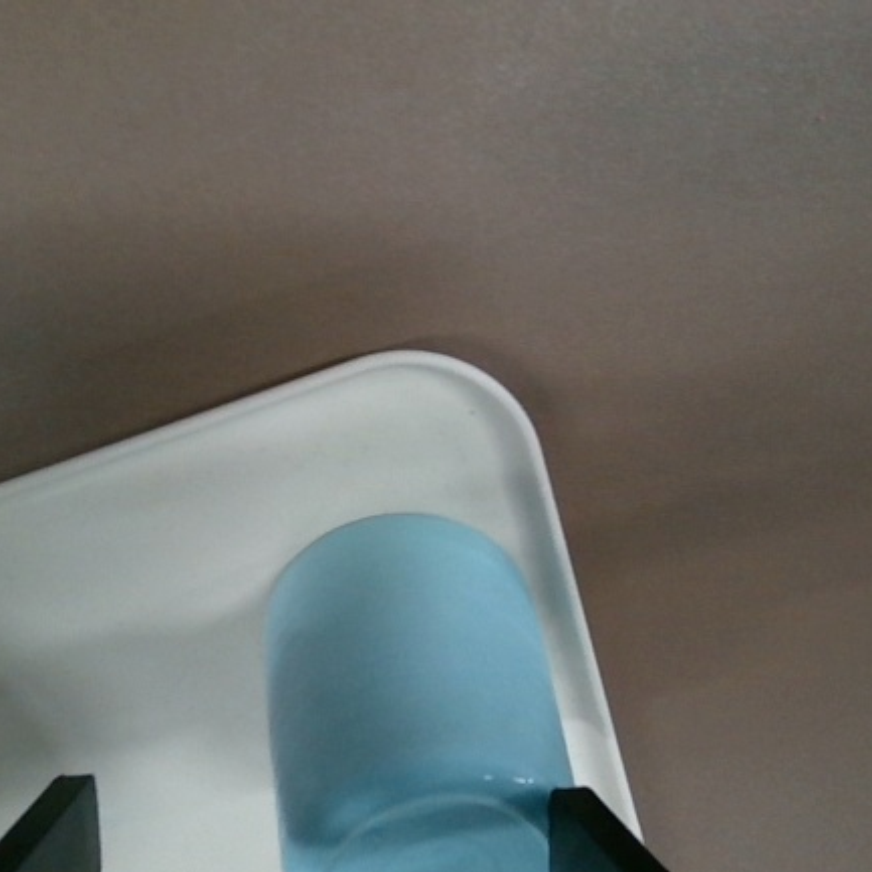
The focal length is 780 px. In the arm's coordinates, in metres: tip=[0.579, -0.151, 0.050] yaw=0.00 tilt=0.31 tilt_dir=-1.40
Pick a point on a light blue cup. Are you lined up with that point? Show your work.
Light blue cup: at (417, 730)
Where the gripper would land: (331, 787)
Gap right in the image ~ 0.016 m
Gap up in the image ~ 0.026 m
Image right, in the arm's axes = (cos(yaw), sin(yaw)) = (cos(0.00), sin(0.00)) = (1.000, 0.000)
Image up, in the arm's axes = (-sin(yaw), cos(yaw)) = (0.000, 1.000)
Move = gap right * image right + gap up * image up = 0.016 * (1.000, 0.000) + 0.026 * (0.000, 1.000) = (0.016, 0.026) m
Target = tip + move = (0.579, -0.151) + (0.016, 0.026) = (0.595, -0.125) m
Length of the move = sqrt(0.016**2 + 0.026**2) = 0.031 m
Lined up (within 0.02 m)? 0.031 >= 0.02, so no
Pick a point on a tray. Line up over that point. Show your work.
Tray: at (33, 629)
Where the gripper would land: (331, 787)
Gap right in the image ~ -0.080 m
Gap up in the image ~ 0.007 m
Image right, in the arm's axes = (cos(yaw), sin(yaw)) = (cos(0.00), sin(0.00)) = (1.000, 0.000)
Image up, in the arm's axes = (-sin(yaw), cos(yaw)) = (0.000, 1.000)
Move = gap right * image right + gap up * image up = -0.080 * (1.000, 0.000) + 0.007 * (0.000, 1.000) = (-0.080, 0.007) m
Target = tip + move = (0.579, -0.151) + (-0.080, 0.007) = (0.499, -0.144) m
Length of the move = sqrt((-0.080)**2 + 0.007**2) = 0.080 m
Lined up to begin with (within 0.02 m)? 0.080 >= 0.02, so no
